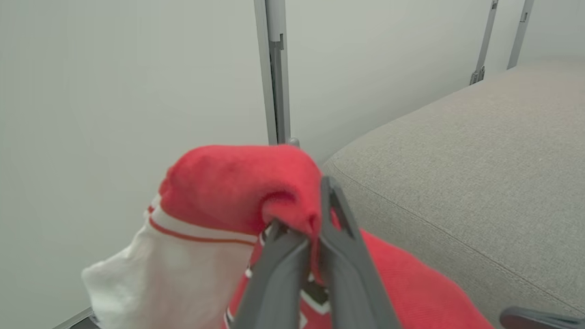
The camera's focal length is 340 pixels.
- What depth would a depth sensor at the camera report for pixel (370,270)?
- 6.6 centimeters
- How far apart, point to point, are pixel (192,238) and pixel (37,95)?
- 50.6 centimeters
- Between pixel (192,238) and pixel (37,95), which is further from where the shot was taken?
- Pixel (37,95)
- Work out how far pixel (66,3) is from pixel (16,132).
- 19.7 centimeters
